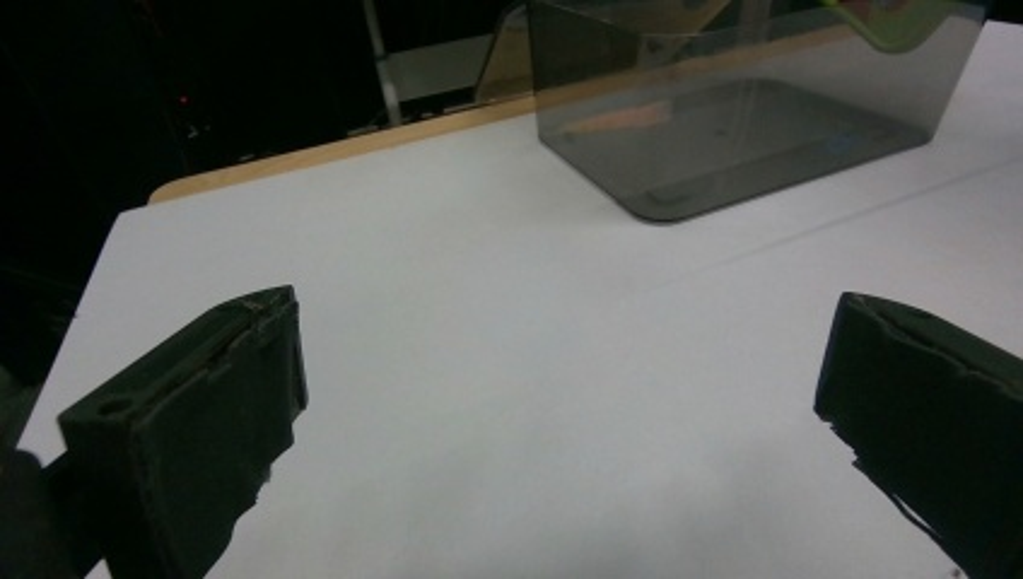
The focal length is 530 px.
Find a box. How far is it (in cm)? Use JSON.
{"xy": [715, 100], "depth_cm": 25.3}
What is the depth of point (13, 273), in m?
1.046
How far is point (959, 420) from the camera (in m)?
0.064
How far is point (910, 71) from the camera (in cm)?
29.2
